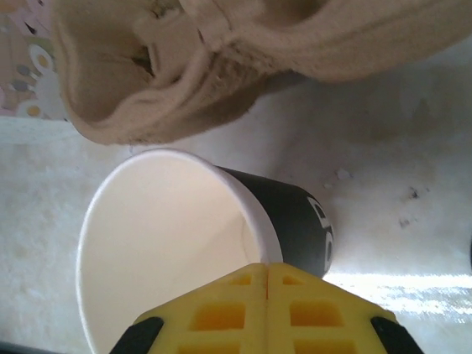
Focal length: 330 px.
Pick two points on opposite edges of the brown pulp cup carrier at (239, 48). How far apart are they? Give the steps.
Real size ~ 19.3 cm
Edge pixels: (54, 48), (445, 48)
Apparent size = 445 - 54 = 391 px
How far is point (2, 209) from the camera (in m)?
0.359
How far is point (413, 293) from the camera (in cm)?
18.2
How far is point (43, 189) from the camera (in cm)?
32.7
